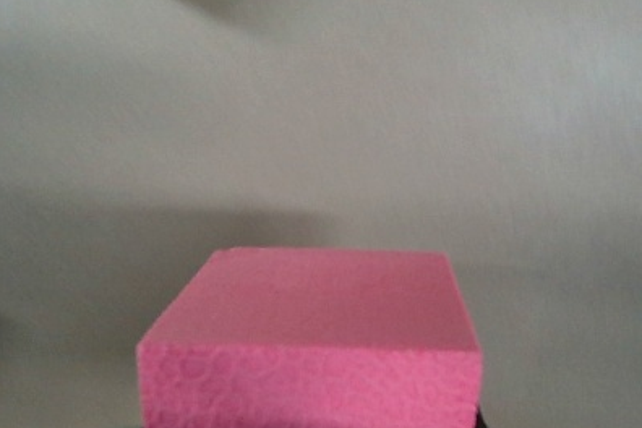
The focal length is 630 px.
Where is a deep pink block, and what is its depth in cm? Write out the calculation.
Position in the image: (312, 376)
Endpoints: (143, 405), (475, 405)
Apparent span = 475 - 143 = 332 px
Real span ≈ 5.8 cm
Distance = focal length · real span / apparent span = 630 · 5.8 / 332 = 11.0 cm
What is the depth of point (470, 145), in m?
0.232
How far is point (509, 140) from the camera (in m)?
0.233
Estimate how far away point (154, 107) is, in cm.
22.0
